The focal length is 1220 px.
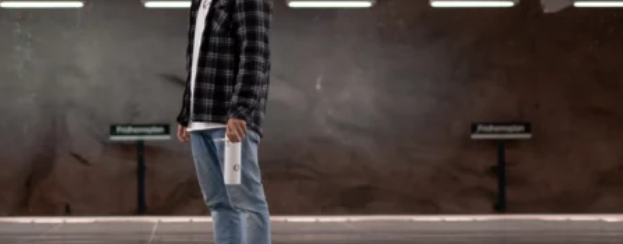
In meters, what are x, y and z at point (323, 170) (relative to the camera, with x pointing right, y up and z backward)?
(0.22, -0.95, -23.99)

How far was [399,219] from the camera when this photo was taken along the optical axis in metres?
18.4

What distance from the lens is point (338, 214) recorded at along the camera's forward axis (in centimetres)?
2383

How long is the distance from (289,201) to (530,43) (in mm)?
5703

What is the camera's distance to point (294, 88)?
24.0 meters

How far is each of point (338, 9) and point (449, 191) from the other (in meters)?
4.21

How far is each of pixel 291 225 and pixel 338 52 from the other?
27.6ft

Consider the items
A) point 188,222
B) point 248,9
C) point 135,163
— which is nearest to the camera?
point 248,9

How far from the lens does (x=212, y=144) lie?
5.88m

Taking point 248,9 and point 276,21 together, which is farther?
point 276,21

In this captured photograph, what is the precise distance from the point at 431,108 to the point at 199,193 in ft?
16.0

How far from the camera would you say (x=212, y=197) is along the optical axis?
5964mm

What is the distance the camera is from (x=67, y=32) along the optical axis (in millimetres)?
23556

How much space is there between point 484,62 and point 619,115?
289 cm

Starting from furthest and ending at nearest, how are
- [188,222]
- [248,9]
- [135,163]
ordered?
[135,163], [188,222], [248,9]

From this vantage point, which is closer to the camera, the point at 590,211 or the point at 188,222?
the point at 188,222

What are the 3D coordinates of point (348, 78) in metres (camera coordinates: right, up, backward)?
(0.72, 0.85, -24.06)

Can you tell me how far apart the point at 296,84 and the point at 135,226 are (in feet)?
28.1

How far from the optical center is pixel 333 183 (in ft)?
78.7

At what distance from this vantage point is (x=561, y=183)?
24436mm

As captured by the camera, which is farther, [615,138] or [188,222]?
[615,138]

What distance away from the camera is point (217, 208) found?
601 centimetres

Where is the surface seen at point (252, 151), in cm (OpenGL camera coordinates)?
(-28, -14, -568)
